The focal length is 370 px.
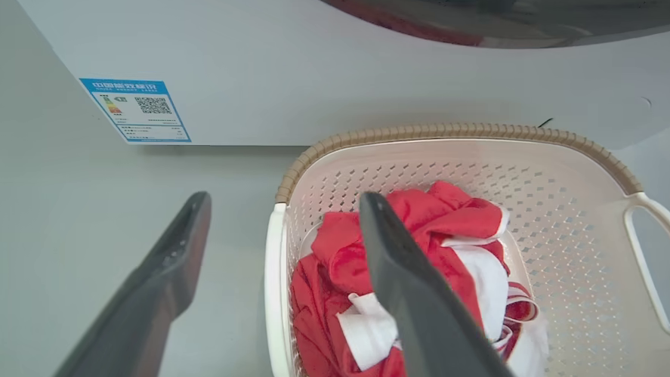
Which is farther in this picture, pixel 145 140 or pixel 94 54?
pixel 145 140

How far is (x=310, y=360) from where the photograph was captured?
0.979 ft

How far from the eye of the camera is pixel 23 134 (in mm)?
403

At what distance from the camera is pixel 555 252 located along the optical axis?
1.235 feet

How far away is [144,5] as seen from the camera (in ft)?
0.751

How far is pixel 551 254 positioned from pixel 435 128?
18.2 centimetres

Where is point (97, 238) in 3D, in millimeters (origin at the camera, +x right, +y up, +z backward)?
(-262, -56, -375)

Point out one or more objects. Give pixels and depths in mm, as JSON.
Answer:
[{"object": "basket", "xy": [449, 129], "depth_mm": 313}]

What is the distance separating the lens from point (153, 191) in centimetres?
41.0

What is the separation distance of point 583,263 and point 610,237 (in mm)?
33

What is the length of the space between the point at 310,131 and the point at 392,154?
0.111 meters

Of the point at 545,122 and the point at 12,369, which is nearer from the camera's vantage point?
the point at 12,369

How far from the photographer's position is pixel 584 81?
35.1cm

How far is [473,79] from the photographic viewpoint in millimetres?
332

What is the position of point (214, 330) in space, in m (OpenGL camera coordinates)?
(-0.122, -0.146, -0.362)

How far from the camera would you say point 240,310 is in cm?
37.4

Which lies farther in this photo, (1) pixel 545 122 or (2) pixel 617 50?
(1) pixel 545 122

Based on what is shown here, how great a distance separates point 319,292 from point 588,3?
0.272 metres
